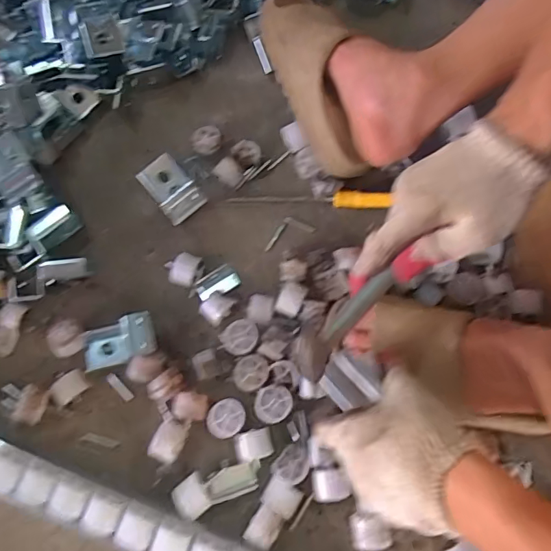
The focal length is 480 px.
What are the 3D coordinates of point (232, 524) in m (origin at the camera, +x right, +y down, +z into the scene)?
(-0.044, 0.248, 0.526)

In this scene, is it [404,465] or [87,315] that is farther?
[87,315]

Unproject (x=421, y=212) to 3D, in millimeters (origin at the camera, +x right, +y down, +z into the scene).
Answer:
(103, -46, 340)

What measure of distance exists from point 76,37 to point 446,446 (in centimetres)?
62.5

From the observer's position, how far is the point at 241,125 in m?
0.621

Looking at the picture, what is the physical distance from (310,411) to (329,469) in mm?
59

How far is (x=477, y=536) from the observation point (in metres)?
0.339

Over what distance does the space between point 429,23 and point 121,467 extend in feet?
2.215

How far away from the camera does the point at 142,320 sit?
20.77 inches

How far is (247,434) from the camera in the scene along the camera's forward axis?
515 millimetres

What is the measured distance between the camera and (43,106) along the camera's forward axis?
0.571 metres

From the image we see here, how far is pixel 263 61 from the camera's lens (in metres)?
0.633

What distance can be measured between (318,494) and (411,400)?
0.168 m

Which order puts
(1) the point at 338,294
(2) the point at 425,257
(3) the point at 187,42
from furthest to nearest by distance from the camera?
1. (3) the point at 187,42
2. (1) the point at 338,294
3. (2) the point at 425,257

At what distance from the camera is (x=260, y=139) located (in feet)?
2.065

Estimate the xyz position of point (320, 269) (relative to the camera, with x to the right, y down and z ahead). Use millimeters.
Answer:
(50, -10, 549)

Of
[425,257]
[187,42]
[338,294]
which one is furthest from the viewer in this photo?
[187,42]

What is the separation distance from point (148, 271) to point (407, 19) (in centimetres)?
49.1

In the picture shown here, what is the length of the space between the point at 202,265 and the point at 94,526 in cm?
27.4

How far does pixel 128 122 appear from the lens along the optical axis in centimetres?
61.7

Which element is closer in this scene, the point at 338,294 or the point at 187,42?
the point at 338,294

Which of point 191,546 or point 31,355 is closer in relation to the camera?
point 191,546

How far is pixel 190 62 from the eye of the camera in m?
0.612
